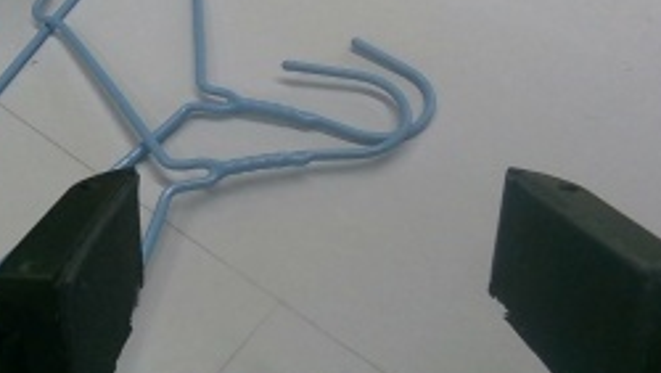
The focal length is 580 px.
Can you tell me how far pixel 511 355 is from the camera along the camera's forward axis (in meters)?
0.18

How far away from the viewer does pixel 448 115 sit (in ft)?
0.79

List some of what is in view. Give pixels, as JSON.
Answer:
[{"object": "crossed wires", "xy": [210, 112]}]

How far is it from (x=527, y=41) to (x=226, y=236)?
0.16 m

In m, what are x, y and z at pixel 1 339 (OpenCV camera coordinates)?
(-0.038, 0.018, 0.063)

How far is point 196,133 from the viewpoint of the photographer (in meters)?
0.24

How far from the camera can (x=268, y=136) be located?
235 millimetres

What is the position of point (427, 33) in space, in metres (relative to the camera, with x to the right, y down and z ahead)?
(0.044, -0.072, 0.274)

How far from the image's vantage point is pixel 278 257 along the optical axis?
0.654 ft

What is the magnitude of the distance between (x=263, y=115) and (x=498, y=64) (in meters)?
0.10

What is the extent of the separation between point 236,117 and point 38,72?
10.5 cm

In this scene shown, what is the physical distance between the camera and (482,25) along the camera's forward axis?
277mm

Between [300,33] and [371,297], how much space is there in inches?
5.62

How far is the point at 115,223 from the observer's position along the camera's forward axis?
3.22 inches

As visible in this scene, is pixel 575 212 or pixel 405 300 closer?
pixel 575 212

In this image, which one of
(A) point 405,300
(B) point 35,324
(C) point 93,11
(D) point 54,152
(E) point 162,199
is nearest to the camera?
(B) point 35,324

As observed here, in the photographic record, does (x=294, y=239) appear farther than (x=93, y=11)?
No

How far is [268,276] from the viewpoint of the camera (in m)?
0.20
